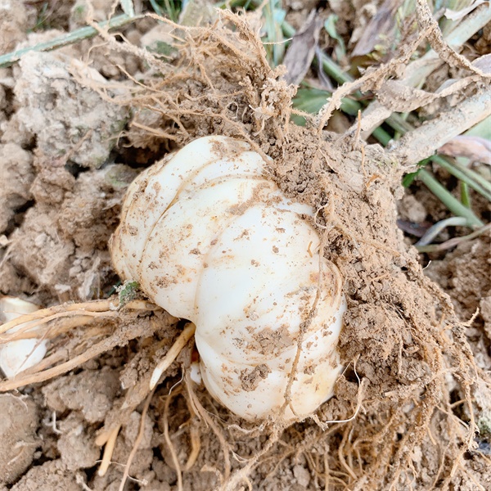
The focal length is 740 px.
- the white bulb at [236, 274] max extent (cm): 9
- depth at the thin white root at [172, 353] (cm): 24
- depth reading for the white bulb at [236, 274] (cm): 21
